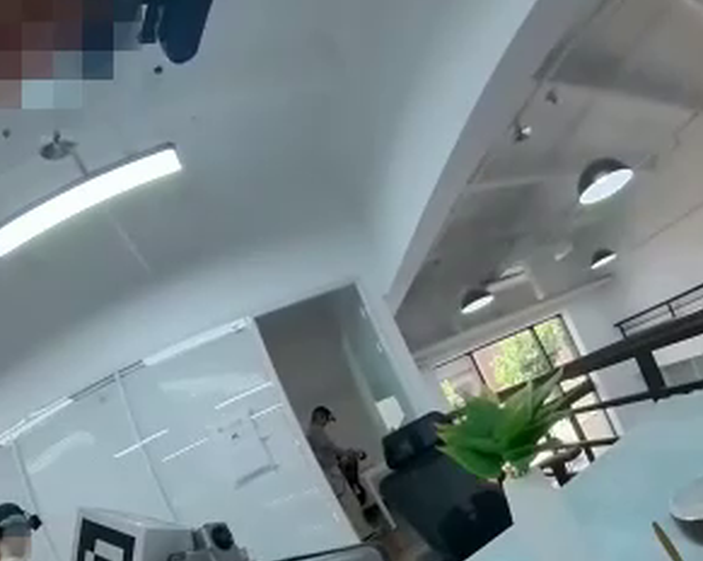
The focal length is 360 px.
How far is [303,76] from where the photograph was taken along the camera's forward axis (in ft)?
9.093

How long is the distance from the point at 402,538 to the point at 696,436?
12.639 ft

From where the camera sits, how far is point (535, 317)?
5442 millimetres

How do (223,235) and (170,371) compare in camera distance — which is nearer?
(170,371)

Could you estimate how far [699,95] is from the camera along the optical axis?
3.392 m

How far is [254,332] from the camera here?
3013mm

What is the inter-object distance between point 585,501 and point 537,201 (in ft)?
16.530

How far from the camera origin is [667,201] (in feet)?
14.901

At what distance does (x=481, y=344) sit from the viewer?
17.241 feet

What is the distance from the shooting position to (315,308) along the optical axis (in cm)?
337.6

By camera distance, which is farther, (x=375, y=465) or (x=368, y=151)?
(x=375, y=465)

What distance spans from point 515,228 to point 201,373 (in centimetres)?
454.1

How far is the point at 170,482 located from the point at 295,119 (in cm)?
283.4

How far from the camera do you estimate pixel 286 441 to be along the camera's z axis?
2668 mm

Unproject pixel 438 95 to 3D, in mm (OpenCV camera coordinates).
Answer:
(368, -930, 1803)

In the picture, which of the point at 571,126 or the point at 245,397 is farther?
the point at 571,126

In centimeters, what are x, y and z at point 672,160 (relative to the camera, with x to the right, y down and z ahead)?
(460.8, -223.1, 429.1)
